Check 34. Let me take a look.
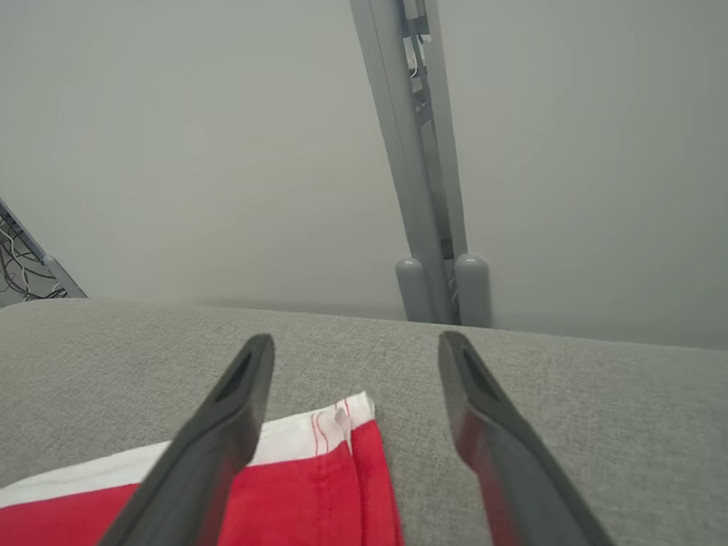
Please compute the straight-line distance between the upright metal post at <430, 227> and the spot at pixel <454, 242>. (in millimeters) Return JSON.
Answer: {"value_mm": 35}
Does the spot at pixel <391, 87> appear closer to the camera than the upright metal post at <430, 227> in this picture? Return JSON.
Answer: {"value": true}
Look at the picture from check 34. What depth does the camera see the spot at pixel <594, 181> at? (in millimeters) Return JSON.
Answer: {"value_mm": 393}
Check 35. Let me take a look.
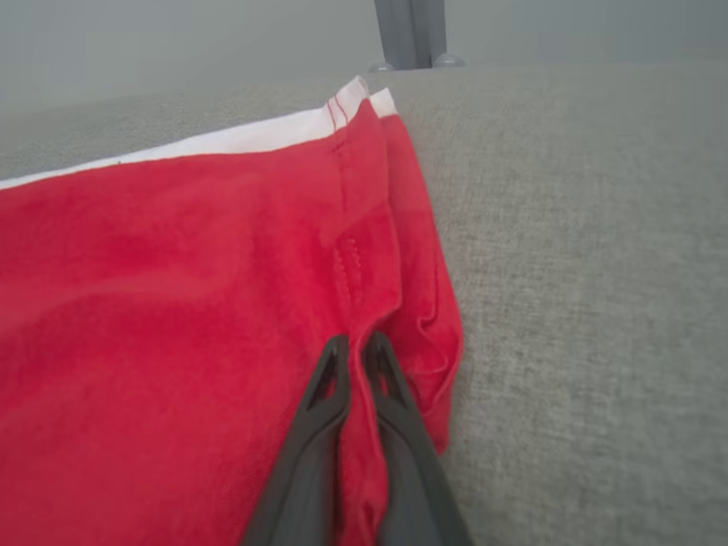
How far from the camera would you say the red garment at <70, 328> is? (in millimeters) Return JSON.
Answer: {"value_mm": 106}
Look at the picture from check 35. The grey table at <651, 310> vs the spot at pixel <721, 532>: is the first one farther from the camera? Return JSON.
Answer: {"value": true}
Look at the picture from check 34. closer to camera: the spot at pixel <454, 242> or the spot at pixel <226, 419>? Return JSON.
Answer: {"value": "spot at pixel <226, 419>"}
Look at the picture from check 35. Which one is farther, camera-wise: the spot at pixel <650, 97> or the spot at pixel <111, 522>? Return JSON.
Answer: {"value": "spot at pixel <650, 97>"}
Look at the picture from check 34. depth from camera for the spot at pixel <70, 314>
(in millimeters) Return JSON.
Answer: {"value_mm": 383}
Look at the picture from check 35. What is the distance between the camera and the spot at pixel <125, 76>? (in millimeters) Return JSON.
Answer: {"value_mm": 651}
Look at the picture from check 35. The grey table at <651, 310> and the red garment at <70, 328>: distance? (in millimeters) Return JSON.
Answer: {"value_mm": 145}
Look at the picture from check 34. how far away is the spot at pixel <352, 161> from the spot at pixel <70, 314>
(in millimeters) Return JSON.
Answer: {"value_mm": 333}
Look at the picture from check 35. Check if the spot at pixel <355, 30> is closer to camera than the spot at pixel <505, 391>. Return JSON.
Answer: {"value": false}
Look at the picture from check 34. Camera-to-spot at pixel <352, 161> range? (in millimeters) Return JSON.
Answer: {"value_mm": 485}
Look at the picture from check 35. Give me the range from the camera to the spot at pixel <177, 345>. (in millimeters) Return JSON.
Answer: {"value_mm": 101}
